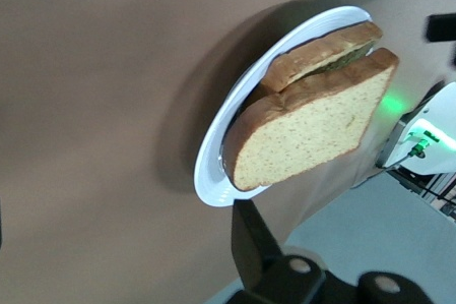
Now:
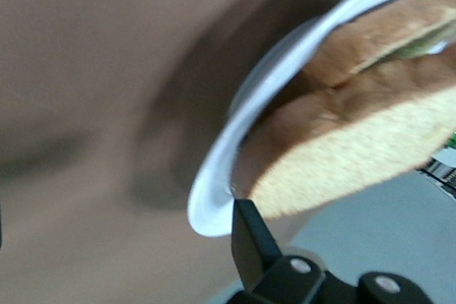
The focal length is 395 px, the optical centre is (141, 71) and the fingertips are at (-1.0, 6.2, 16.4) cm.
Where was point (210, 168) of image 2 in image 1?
[207, 148]
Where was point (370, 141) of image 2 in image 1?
[307, 126]
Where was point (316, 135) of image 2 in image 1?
[269, 120]
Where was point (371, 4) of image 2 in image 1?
[299, 41]
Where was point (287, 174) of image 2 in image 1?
[257, 149]
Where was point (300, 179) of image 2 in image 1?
[266, 154]
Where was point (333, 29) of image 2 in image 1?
[275, 57]
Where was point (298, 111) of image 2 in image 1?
[258, 106]
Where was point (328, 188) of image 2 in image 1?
[289, 164]
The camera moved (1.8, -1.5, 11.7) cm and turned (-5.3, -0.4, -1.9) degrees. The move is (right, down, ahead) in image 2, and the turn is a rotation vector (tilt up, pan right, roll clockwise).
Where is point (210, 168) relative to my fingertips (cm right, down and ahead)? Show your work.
In image 1: (207, 148)
Lens distortion: small
With the camera's turn undone = (207, 148) rotated by (5.3, 0.4, 1.9) degrees = (207, 113)
Shift in y = 113 - 168 = -55 px
Pixels from centre = 113 - 71 = 42 px
Depth = (focal length * move down - pixels from centre * move ahead) / shift = (395 * (-1.5) - 42 * 11.7) / (-55) = (-592.5 - 491.4) / (-55) = -1083.9 / (-55) = 19.7 cm
Right of the camera = (x - centre x) * depth / focal length = (210 - 141) * 19.7 / 395 = 3.4 cm
Down from the camera = (y - centre y) * depth / focal length = (168 - 71) * 19.7 / 395 = 4.8 cm
From the fingertips = (right, down, depth) - fingertips = (3.4, 4.8, 19.7) - (-1.0, 6.2, 16.4) = (4.4, -1.4, 3.3) cm
Is that point where the fingertips would close? no
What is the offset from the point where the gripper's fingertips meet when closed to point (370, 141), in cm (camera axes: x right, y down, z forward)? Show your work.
In image 1: (307, 126)
Lens distortion: small
With the camera's turn undone = (307, 126) rotated by (5.3, 0.4, 1.9) degrees = (307, 95)
Shift in x = 307 - 370 = -63 px
Pixels from centre = 307 - 141 = 166 px
Depth = (focal length * move right - pixels from centre * move ahead) / shift = (395 * 1.8 - 166 * 11.7) / (-63) = (711 - 1942.2) / (-63) = -1231.2 / (-63) = 19.5 cm
Right of the camera = (x - centre x) * depth / focal length = (370 - 141) * 19.5 / 395 = 11.3 cm
Down from the camera = (y - centre y) * depth / focal length = (141 - 71) * 19.5 / 395 = 3.5 cm
From the fingertips = (right, down, depth) - fingertips = (11.3, 3.5, 19.5) - (-1.0, 6.2, 16.4) = (12.3, -2.7, 3.1) cm
Is that point where the fingertips would close? no
